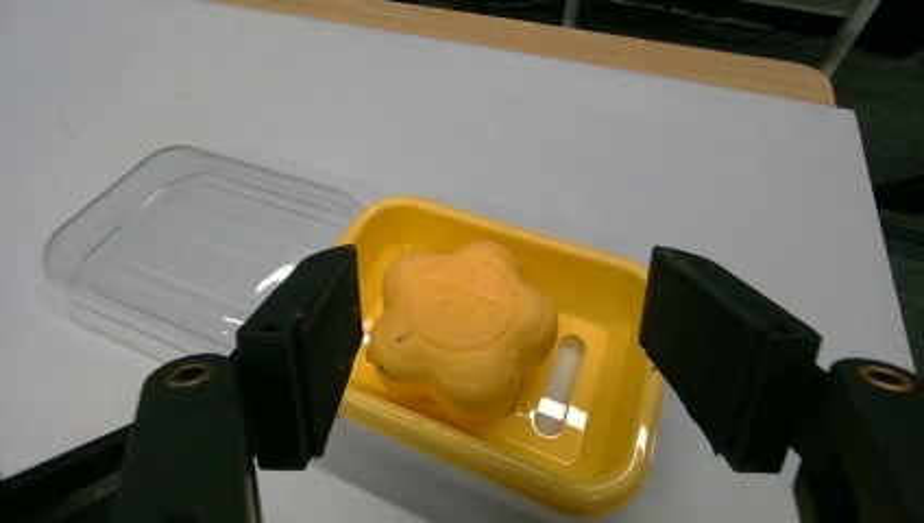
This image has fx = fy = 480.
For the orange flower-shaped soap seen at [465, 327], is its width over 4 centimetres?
Yes.

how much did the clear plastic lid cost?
Can't tell the price from a photo.

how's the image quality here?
It's a bit soft and grainy, but the main objects are easy to make out.

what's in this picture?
A robot gripper's two black fingers are over a table holding a yellow container with an orange flower-shaped item inside, next to a clear plastic lid.

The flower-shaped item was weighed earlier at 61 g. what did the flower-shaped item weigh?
61 g

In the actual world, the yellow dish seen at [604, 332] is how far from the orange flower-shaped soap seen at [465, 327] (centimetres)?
6.8

